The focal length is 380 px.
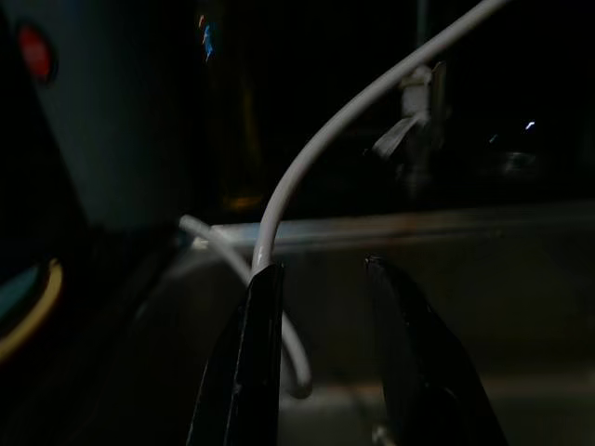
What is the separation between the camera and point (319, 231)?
37.1 centimetres

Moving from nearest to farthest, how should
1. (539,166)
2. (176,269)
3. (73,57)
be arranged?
(73,57), (176,269), (539,166)

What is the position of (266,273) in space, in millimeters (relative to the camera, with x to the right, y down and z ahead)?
(-8, 14, 94)

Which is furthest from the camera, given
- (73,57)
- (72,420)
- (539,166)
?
(539,166)

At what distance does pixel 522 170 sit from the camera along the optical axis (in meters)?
0.391

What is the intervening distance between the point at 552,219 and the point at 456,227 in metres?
0.090

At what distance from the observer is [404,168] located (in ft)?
1.318

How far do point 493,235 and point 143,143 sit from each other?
0.334 m

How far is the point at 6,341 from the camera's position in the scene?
180mm

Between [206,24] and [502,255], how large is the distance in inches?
13.62

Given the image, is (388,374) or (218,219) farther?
(218,219)

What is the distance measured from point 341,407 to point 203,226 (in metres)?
0.240

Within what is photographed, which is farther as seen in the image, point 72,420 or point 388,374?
point 72,420

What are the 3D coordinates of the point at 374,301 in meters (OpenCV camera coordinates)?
(0.021, 0.023, 0.102)

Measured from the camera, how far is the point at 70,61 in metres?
0.287

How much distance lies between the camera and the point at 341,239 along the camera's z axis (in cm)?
36.8

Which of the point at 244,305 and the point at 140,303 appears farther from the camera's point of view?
the point at 140,303

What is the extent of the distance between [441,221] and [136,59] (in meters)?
0.308

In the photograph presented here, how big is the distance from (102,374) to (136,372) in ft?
0.110

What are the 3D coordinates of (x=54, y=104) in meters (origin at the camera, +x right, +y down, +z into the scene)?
(-0.200, -0.094, 0.307)

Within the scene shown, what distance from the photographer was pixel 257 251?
0.219 metres

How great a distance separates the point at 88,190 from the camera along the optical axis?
1.103ft

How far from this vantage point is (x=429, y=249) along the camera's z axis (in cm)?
36.3
